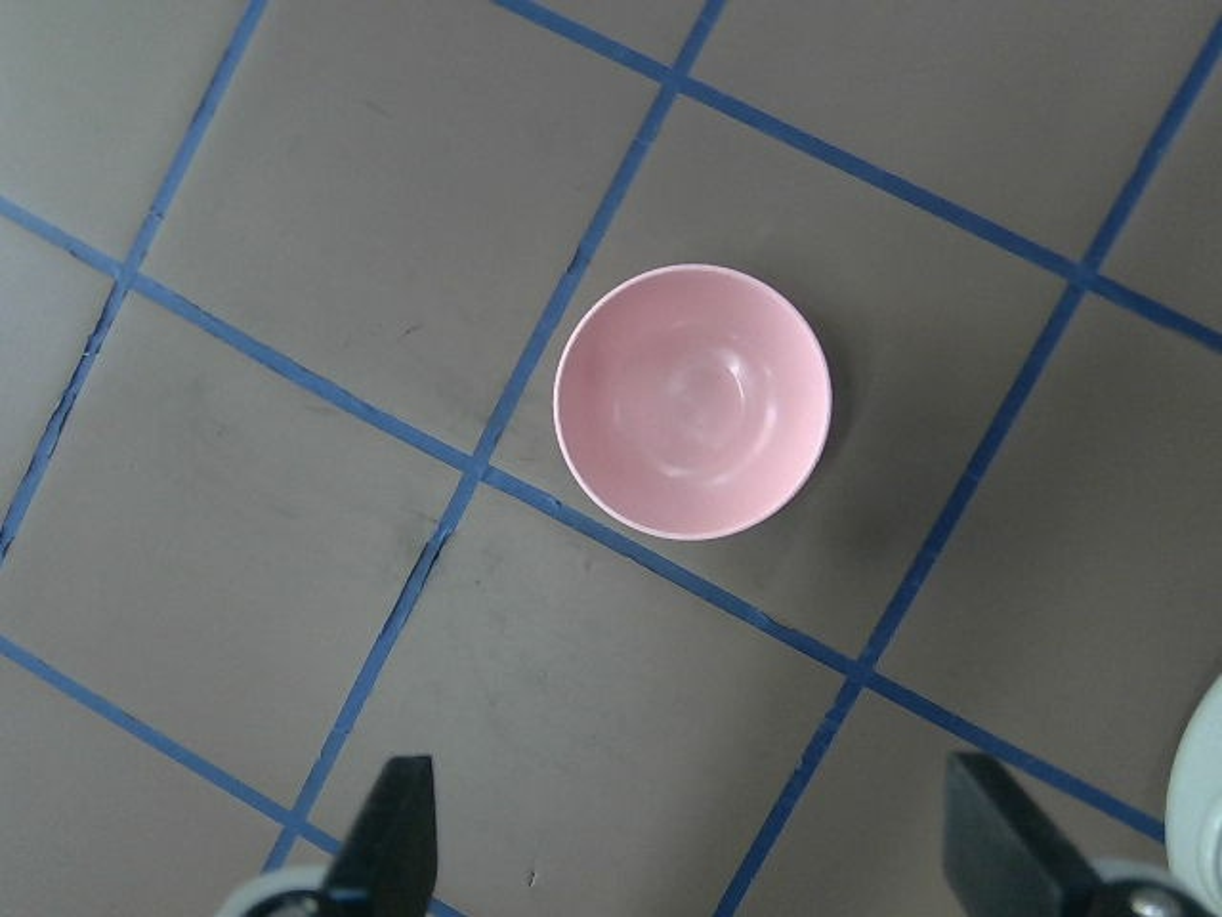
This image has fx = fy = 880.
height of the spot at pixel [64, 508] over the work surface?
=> 0.0 inches
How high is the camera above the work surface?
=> 19.1 inches
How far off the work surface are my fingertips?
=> 12.9 inches
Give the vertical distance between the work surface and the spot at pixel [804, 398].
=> 1.4 inches
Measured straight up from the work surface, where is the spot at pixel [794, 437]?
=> 1.3 inches
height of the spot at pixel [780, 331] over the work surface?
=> 1.6 inches
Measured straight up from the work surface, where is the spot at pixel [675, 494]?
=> 0.8 inches
